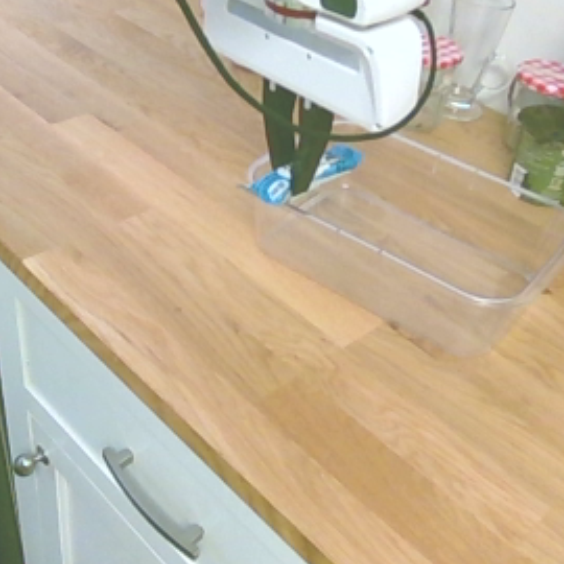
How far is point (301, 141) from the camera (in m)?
0.655
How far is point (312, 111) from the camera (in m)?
0.632
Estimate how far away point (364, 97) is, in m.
0.575
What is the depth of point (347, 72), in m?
0.578
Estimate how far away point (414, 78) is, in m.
0.572
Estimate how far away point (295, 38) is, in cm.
60.7
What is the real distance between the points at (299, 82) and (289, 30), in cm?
3.9
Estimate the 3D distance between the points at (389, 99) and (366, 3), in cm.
6.9
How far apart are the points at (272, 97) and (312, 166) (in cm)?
6.5
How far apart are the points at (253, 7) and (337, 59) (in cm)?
9.1
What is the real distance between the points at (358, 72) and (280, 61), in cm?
7.8
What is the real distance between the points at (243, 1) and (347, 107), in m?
0.125
